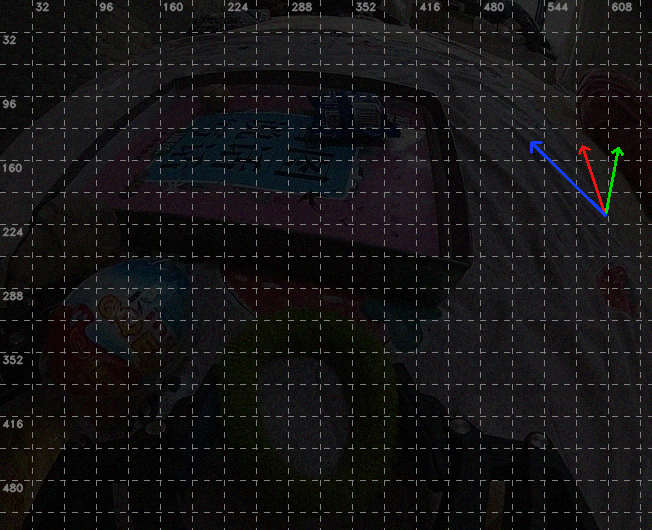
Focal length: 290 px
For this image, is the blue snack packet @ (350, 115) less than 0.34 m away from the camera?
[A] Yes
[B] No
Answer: A
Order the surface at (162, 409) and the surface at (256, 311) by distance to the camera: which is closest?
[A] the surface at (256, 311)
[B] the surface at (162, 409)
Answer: B
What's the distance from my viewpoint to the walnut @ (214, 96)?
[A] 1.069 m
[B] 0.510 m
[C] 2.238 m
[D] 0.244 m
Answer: D
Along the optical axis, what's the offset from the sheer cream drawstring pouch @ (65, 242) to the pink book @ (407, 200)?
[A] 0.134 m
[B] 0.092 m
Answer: B
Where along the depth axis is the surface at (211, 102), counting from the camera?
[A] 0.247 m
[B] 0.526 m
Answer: A
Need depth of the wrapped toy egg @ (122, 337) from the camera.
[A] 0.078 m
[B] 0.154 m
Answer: A
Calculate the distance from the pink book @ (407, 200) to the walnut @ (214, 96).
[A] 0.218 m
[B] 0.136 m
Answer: A
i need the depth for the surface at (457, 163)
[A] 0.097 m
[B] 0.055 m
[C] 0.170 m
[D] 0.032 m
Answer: C
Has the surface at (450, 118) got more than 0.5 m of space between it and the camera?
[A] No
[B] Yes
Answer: A
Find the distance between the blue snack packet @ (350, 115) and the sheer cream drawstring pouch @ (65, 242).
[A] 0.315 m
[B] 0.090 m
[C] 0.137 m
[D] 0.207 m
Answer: D
